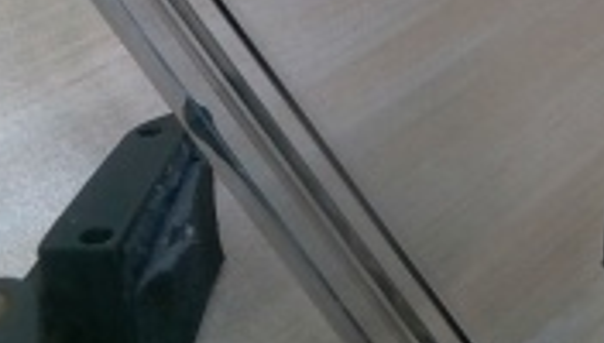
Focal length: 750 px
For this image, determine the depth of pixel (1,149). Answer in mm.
about 110 millimeters

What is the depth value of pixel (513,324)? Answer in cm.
about 12.5 centimeters

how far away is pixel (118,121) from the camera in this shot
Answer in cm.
about 11.7 centimeters

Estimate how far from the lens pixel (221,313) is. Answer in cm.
about 11.5 centimeters

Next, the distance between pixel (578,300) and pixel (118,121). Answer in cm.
about 8.3 centimeters

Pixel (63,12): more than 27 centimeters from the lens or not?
no

